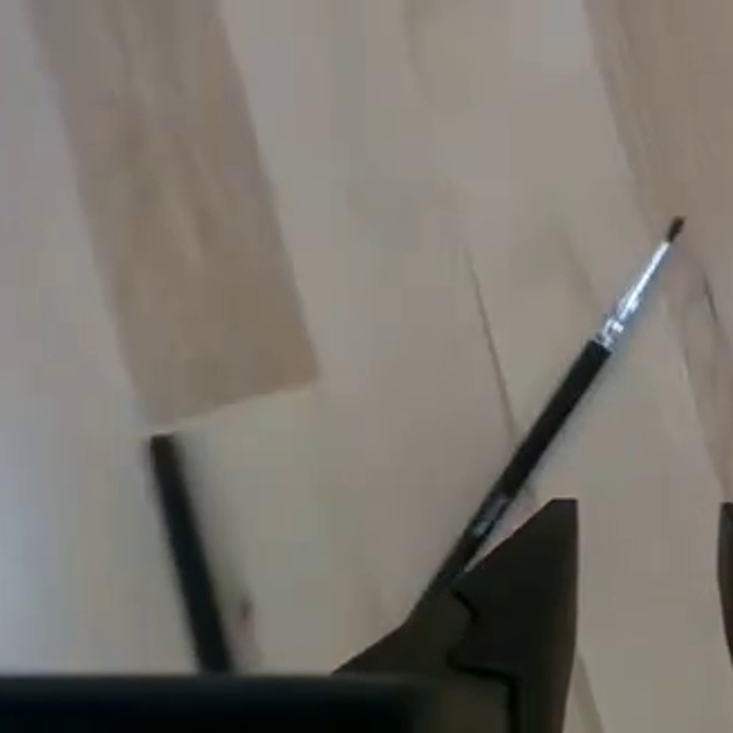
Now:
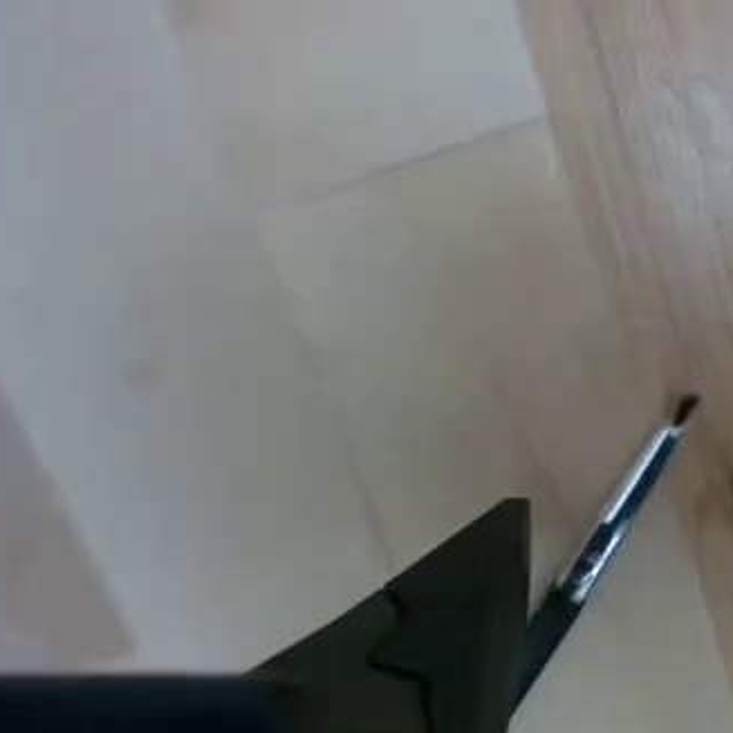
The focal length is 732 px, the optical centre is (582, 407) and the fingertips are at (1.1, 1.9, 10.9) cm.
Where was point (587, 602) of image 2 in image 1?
[611, 352]
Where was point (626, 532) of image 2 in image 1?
[637, 310]
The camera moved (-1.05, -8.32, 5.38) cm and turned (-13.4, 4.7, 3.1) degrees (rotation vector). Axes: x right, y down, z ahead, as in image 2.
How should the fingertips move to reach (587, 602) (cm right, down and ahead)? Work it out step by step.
Match in image 1: (611, 352)
Lens distortion: small
Corrected for the turn = (611, 352) rotated by (13.4, -4.7, -3.1) degrees = (543, 173)
Parallax in y = 173 − 602 = -429 px
Pixels from centre = 173 − 407 = -234 px
Depth = (focal length × move down − pixels from centre × move ahead) / parallax = (732 × (-8.32) − (-234) × 5.38) / (-429) = (-6090.24 − (-1258.92)) / (-429) = -4831.32 / (-429) = 11.3 cm
Right of the camera = (x − centre x) × depth / focal length = (587 − 582) × 11.3 / 732 = 0.1 cm
Down from the camera = (y − centre y) × depth / focal length = (602 − 407) × 11.3 / 732 = 3.0 cm
From the fingertips = (right, down, depth) − fingertips = (0.1, 3.0, 11.3) − (1.1, 1.9, 10.9) = (-1.0, 1.1, 0.4) cm
Would the fingertips close on that exact spot? maybe
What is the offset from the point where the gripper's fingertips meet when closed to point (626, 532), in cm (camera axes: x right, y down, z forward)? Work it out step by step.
Match in image 1: (637, 310)
Lens distortion: small
Corrected for the turn = (637, 310) rotated by (13.4, -4.7, -3.1) degrees = (568, 126)
Parallax in y = 126 − 532 = -406 px
Pixels from centre = 126 − 407 = -281 px
Depth = (focal length × move down − pixels from centre × move ahead) / parallax = (732 × (-8.32) − (-281) × 5.38) / (-406) = (-6090.24 − (-1511.78)) / (-406) = -4578.46 / (-406) = 11.3 cm
Right of the camera = (x − centre x) × depth / focal length = (626 − 582) × 11.3 / 732 = 0.7 cm
Down from the camera = (y − centre y) × depth / focal length = (532 − 407) × 11.3 / 732 = 1.9 cm
From the fingertips = (right, down, depth) − fingertips = (0.7, 1.9, 11.3) − (1.1, 1.9, 10.9) = (-0.4, 0.0, 0.4) cm
Would the fingertips close on that exact spot? yes
